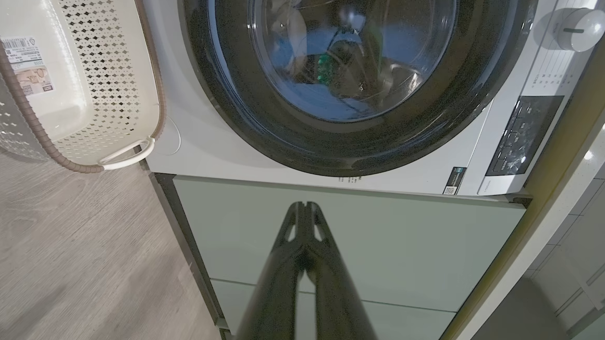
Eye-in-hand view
Q: Estimate the actual length of the dark control panel at pixel (525, 136). (Unit: cm)
A: It measures roughly 14.4 cm.
Q: Checking: how far is the basket at pixel (103, 68) from my camera right now (cm)?
A: Estimated at 44.9 cm.
Q: Which of the white knob at pixel (580, 28) and the dark control panel at pixel (525, 136) is the camera farther from?
A: The dark control panel is more distant.
Q: What's the camera depth reading for the door at pixel (285, 146) (cm)?
A: The camera is 46.3 cm from the door at pixel (285, 146).
